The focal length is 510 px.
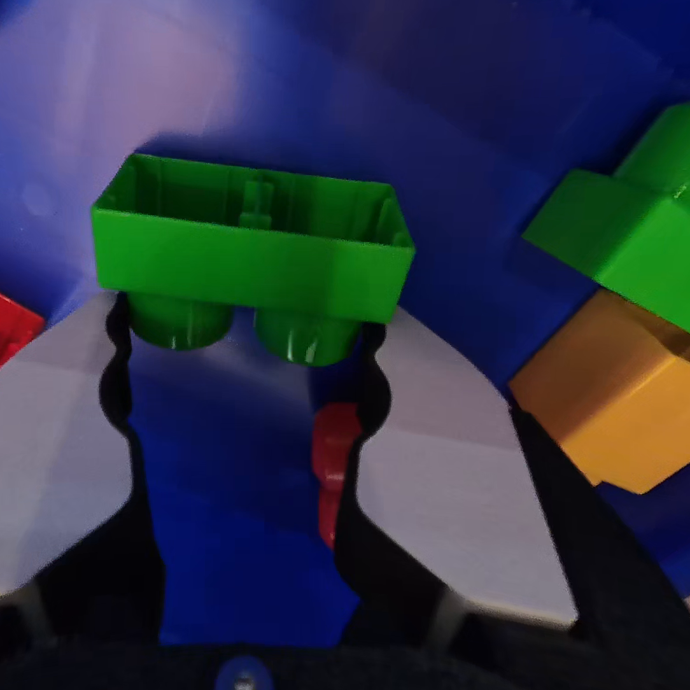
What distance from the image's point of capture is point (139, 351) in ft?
0.49

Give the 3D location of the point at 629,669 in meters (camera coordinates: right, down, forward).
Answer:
(0.029, 0.035, 0.063)

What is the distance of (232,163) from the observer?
0.395 ft

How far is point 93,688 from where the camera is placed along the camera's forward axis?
4.6 cm

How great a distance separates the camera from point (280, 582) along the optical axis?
0.19 m

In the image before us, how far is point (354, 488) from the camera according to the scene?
7.7 centimetres

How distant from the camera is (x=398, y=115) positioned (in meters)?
0.12

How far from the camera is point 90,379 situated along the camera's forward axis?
86 millimetres

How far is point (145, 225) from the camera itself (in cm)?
9.2

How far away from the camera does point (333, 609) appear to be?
19.8 cm
